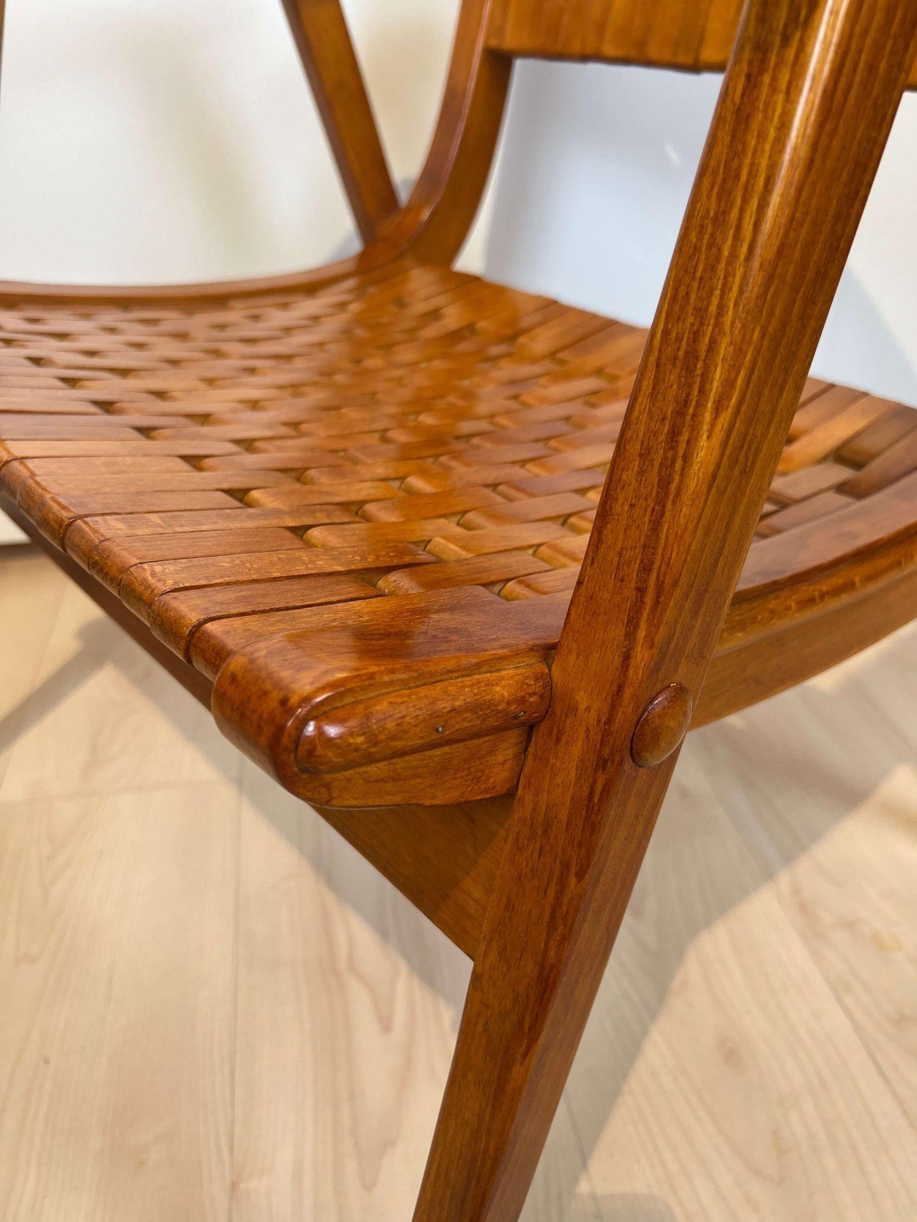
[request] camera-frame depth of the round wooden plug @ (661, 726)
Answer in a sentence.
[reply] The depth is 330mm.
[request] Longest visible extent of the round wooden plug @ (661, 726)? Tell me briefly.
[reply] Approximately 19mm.
